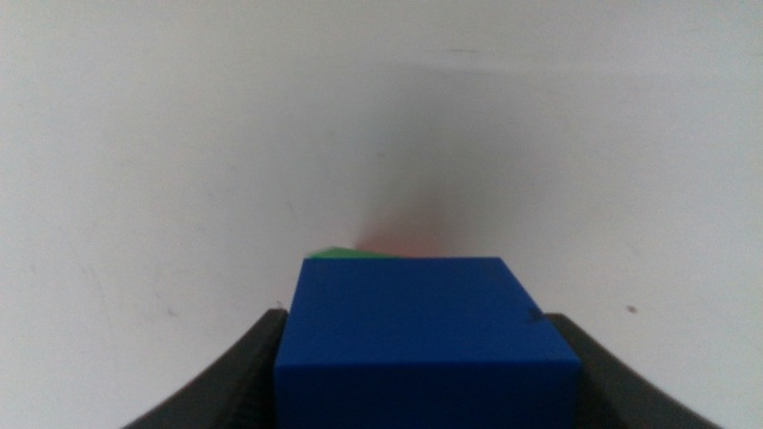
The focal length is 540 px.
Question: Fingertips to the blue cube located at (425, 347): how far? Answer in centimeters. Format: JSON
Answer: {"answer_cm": 1.6}

